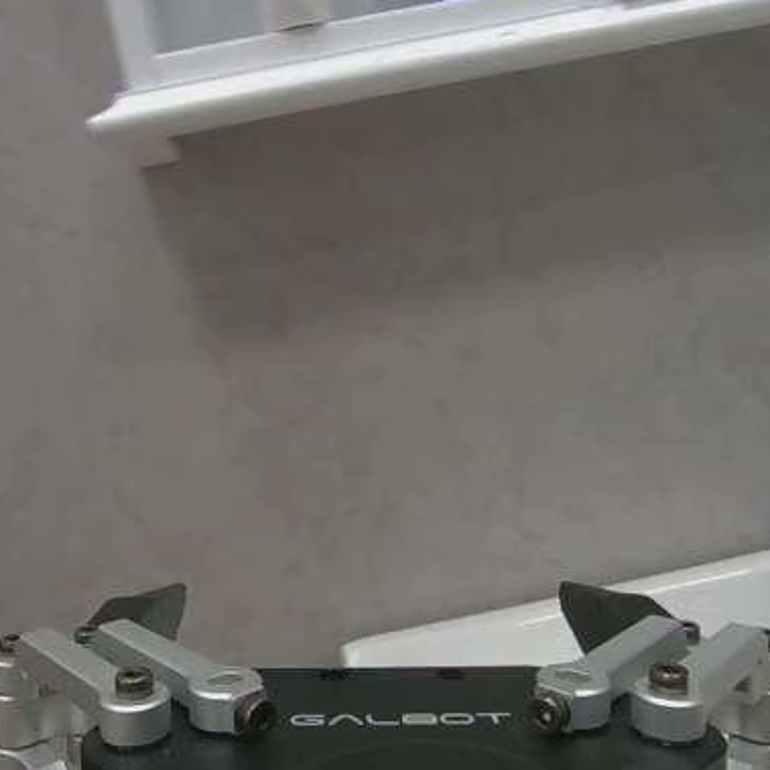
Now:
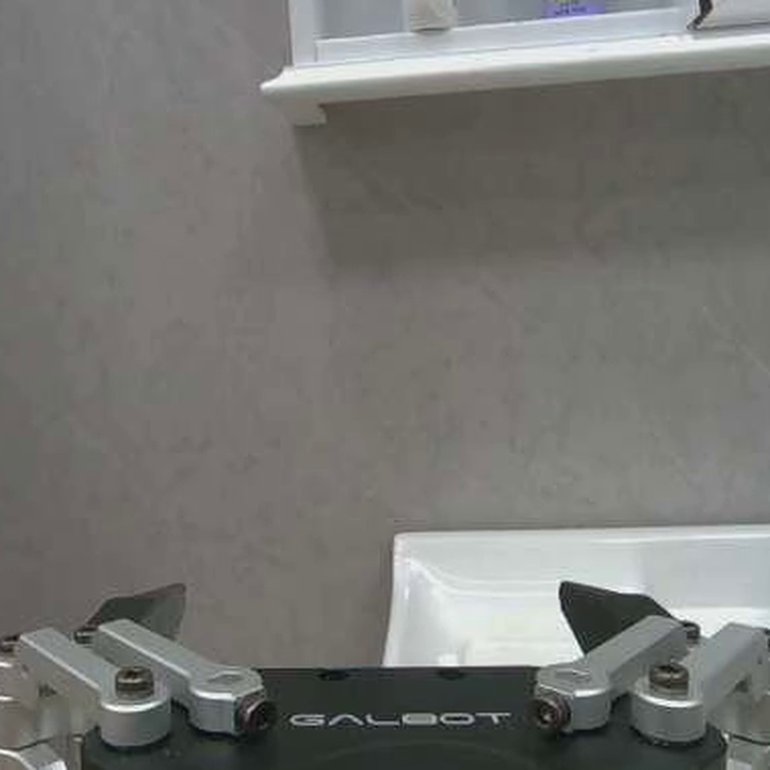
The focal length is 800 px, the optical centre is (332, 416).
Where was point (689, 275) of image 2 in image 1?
[634, 287]
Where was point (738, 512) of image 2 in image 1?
[723, 547]
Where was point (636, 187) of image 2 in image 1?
[561, 194]
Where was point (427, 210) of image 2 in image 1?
[321, 250]
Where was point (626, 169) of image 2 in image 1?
[547, 174]
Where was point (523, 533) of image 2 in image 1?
[491, 616]
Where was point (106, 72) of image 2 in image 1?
out of view
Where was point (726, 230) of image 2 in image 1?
[667, 231]
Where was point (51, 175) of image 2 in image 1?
out of view
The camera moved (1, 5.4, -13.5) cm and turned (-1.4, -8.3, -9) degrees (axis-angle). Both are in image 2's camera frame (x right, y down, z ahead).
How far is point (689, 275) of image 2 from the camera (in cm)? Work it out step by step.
Same point in image 1: (634, 287)
Lens distortion: small
Corrected for the turn = (634, 287) rotated by (1.4, 8.3, 9) degrees = (796, 319)
Parallax in x = 796 - 689 = 107 px
Pixels from centre = 796 - 332 = 464 px
Depth = (focal length * move right - pixels from centre * move ahead) / parallax = (800 * 1 - 464 * (-13.5)) / 107 = (800 - (-6264)) / 107 = 7064 / 107 = 66.0 cm
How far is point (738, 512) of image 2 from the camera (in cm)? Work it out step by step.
Same point in image 1: (723, 547)
Lens distortion: small
Corrected for the turn = (723, 547) rotated by (1.4, 8.3, 9) degrees = (849, 611)
Parallax in x = 849 - 738 = 111 px
Pixels from centre = 849 - 332 = 517 px
Depth = (focal length * move right - pixels from centre * move ahead) / parallax = (800 * 1 - 517 * (-13.5)) / 111 = (800 - (-6979.5)) / 111 = 7779.5 / 111 = 70.1 cm
